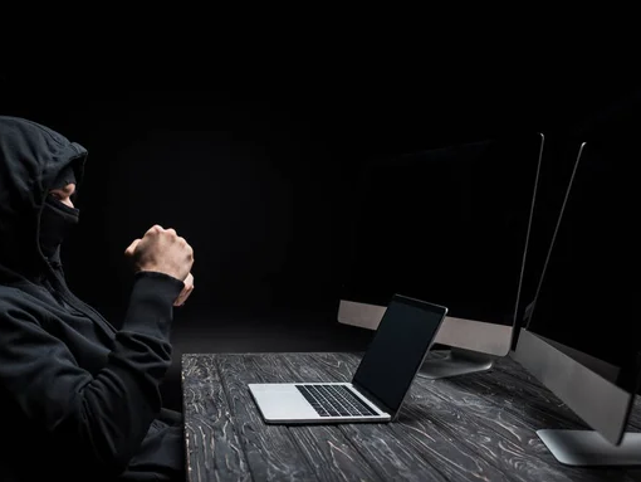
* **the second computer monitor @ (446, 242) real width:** 0.53 m
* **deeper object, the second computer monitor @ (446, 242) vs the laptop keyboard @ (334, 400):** the second computer monitor
